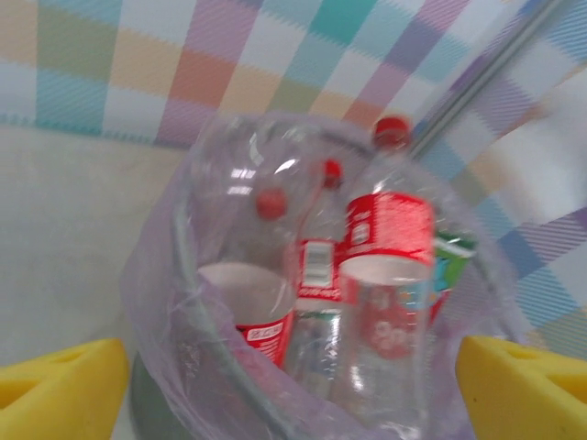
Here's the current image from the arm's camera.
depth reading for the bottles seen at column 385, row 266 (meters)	0.233
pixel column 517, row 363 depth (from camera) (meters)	0.073
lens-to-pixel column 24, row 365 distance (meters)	0.075
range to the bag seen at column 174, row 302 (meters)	0.154
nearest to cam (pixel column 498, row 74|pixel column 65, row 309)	pixel column 65, row 309
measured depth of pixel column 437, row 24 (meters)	0.642
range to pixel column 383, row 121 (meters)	0.293
